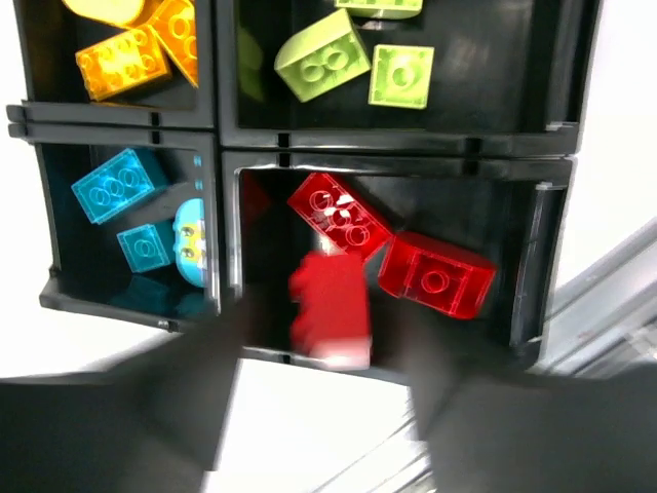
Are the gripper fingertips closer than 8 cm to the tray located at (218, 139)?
no
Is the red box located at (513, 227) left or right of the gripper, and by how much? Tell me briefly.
Just about 10.8 cm to the right.
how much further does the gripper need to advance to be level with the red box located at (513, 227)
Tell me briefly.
About 7.8 cm.
